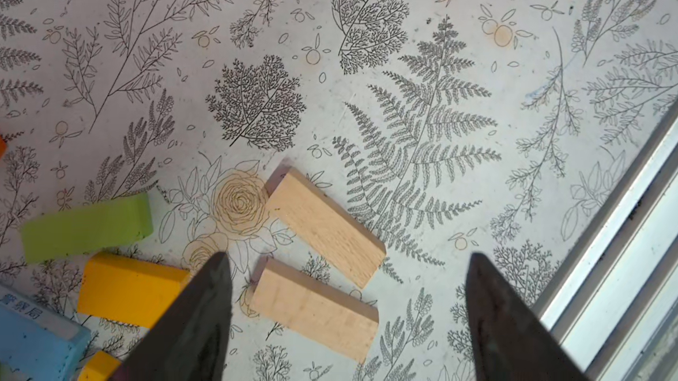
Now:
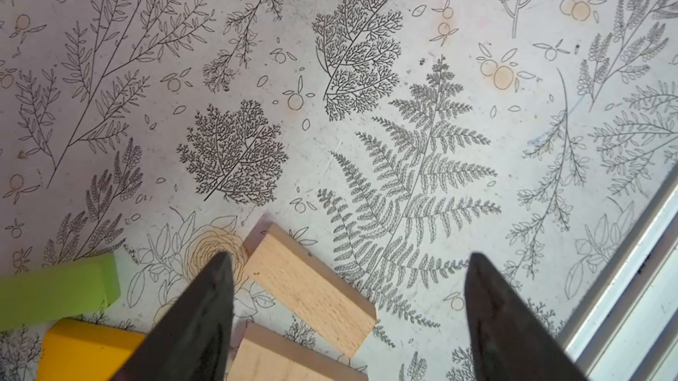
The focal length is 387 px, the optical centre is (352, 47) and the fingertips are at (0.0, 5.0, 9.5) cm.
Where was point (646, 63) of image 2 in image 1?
[635, 23]
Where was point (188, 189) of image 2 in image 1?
[215, 136]
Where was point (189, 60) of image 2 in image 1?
[217, 19]
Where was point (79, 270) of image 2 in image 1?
[116, 208]
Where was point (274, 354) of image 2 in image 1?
[292, 283]
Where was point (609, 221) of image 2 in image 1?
[602, 168]
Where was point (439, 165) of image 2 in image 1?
[444, 115]
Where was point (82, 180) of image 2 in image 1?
[120, 127]
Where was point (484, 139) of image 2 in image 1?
[485, 91]
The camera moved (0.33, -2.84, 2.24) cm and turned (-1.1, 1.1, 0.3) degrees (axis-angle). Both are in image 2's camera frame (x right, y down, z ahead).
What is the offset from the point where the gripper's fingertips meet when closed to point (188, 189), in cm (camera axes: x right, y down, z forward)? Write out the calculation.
In image 1: (215, 136)
Lens distortion: small
Corrected for the turn = (215, 136) rotated by (1.1, -1.1, -0.3) degrees = (208, 130)
Parallax in y = 130 - 189 = -59 px
Pixels from centre = 130 - 47 = 83 px
Depth = (focal length * move down - pixels from centre * move ahead) / parallax = (387 * (-2.84) - 83 * 2.24) / (-59) = (-1099.08 - 185.92) / (-59) = -1285 / (-59) = 21.8 cm
Right of the camera: about -9.3 cm
Down from the camera: about 7.5 cm
Offset = (right, down, depth) - fingertips = (-9.3, 7.5, 21.8) - (0.0, 5.0, 9.5) = (-9.3, 2.5, 12.3) cm
Between the fingers? no
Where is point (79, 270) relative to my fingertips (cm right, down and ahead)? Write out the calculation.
In image 1: (116, 208)
Lens distortion: small
Corrected for the turn = (116, 208) rotated by (1.1, -1.1, -0.3) degrees = (108, 202)
Parallax in y = 202 - 270 = -68 px
Pixels from centre = 202 - 47 = 155 px
Depth = (focal length * move down - pixels from centre * move ahead) / parallax = (387 * (-2.84) - 155 * 2.24) / (-68) = (-1099.08 - 347.2) / (-68) = -1446.28 / (-68) = 21.3 cm
Right of the camera: about -15.0 cm
Down from the camera: about 11.4 cm
Offset = (right, down, depth) - fingertips = (-15.0, 11.4, 21.3) - (0.0, 5.0, 9.5) = (-15.0, 6.4, 11.8) cm
Between the fingers? no
